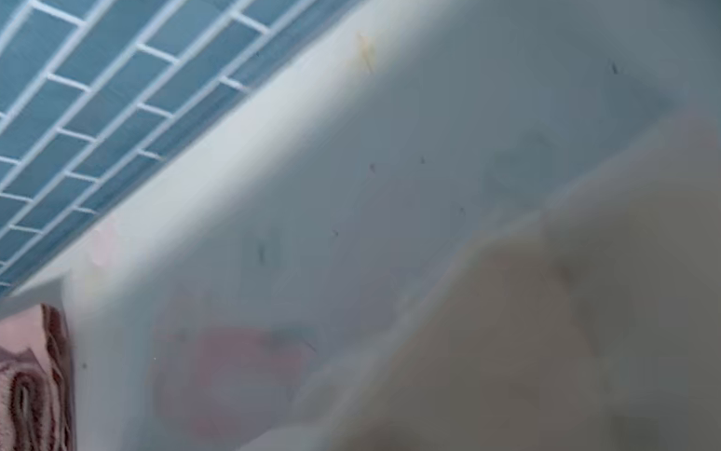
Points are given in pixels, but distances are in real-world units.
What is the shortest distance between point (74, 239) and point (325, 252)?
35.0 centimetres

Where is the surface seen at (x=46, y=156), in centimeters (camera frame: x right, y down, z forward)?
(-28.7, -5.8, 53.3)

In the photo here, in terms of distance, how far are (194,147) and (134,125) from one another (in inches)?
2.37

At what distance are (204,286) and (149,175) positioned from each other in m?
0.133

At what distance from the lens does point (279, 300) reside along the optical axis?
0.442m

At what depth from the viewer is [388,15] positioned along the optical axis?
0.415 m

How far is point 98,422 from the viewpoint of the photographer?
0.557m

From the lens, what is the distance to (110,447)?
0.542 metres

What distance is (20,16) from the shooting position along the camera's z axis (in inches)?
15.12

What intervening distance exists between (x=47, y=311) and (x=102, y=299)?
0.221ft

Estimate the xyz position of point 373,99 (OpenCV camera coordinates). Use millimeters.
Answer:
(6, -78, 415)

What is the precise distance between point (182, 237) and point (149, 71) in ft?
0.438

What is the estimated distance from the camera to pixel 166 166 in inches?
21.57

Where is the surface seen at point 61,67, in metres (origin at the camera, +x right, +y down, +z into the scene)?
(-0.226, -0.111, 0.439)

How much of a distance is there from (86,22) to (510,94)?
28.3 centimetres

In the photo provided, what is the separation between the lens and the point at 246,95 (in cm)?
49.4

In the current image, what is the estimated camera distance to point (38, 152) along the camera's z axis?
526 mm

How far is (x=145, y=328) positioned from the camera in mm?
532

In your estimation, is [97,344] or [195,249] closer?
[195,249]
